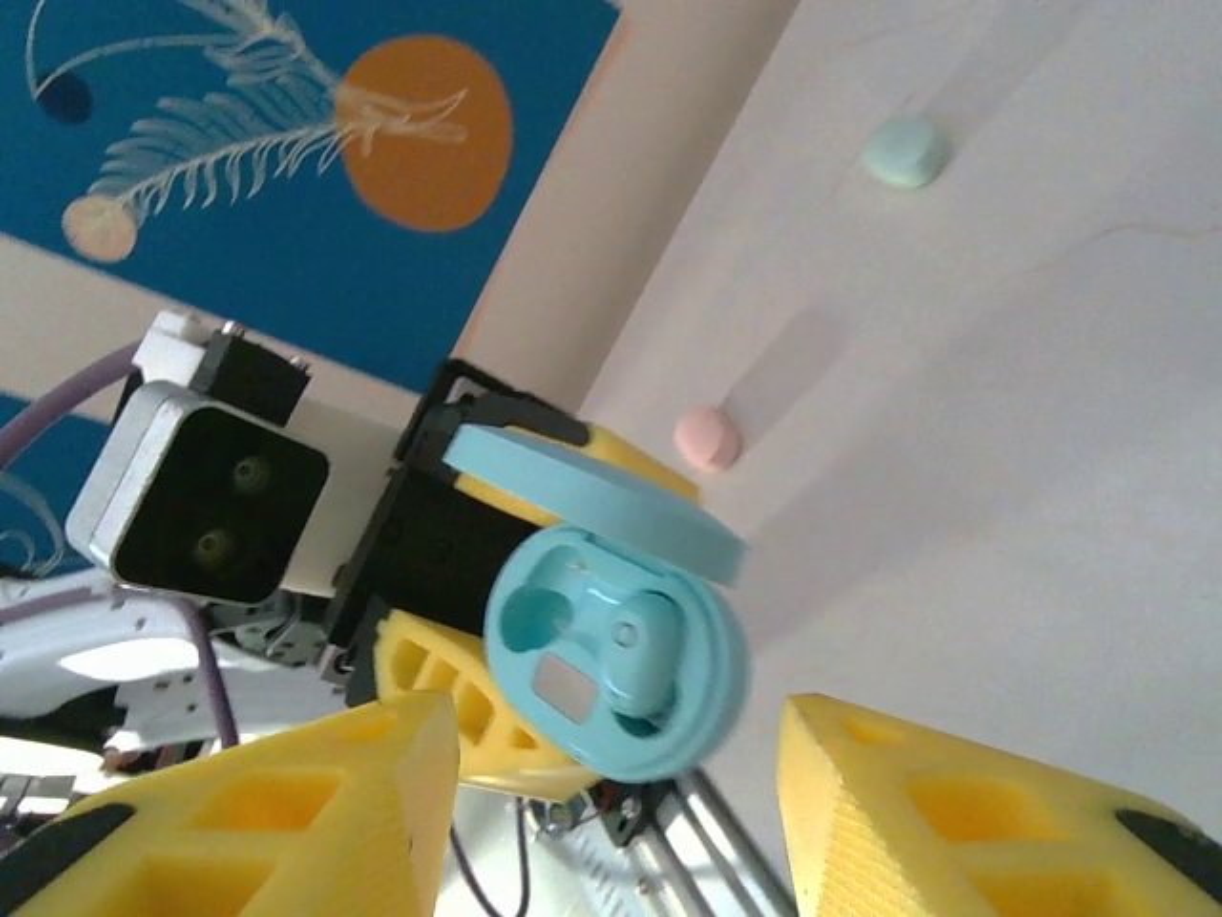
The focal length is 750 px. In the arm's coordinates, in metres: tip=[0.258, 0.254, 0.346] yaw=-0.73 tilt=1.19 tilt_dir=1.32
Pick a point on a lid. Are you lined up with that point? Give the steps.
Lid: at (600, 497)
Going straight down, the gripper lands: right of the image
Gap right in the image ≈ -0.002 m
Gap up in the image ≈ 0.033 m
Image right, in the arm's axes = (cos(yaw), sin(yaw)) = (cos(-0.73), sin(-0.73)) = (0.745, -0.667)
Image up, in the arm's axes = (-sin(yaw), cos(yaw)) = (0.667, 0.745)
Move = gap right * image right + gap up * image up = -0.002 * (0.745, -0.667) + 0.033 * (0.667, 0.745) = (0.021, 0.026) m
Target = tip + move = (0.258, 0.254) + (0.021, 0.026) = (0.279, 0.280) m
Distance to move = sqrt(0.021^2 + 0.026^2) = 0.033 m
Lined up (within 0.02 m)? 0.033 >= 0.02, so no
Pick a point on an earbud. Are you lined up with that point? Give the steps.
Earbud: at (646, 625)
Going straight down, the gripper lands: right of the image
Gap right in the image ≈ -0.019 m
Gap up in the image ≈ 0.022 m
Image right, in the arm's axes = (cos(yaw), sin(yaw)) = (cos(-0.73), sin(-0.73)) = (0.745, -0.667)
Image up, in the arm's axes = (-sin(yaw), cos(yaw)) = (0.667, 0.745)
Move = gap right * image right + gap up * image up = -0.019 * (0.745, -0.667) + 0.022 * (0.667, 0.745) = (0.001, 0.029) m
Target = tip + move = (0.258, 0.254) + (0.001, 0.029) = (0.259, 0.283) m
Distance to move = sqrt(0.001^2 + 0.029^2) = 0.029 m
Lined up (within 0.02 m)? 0.029 >= 0.02, so no
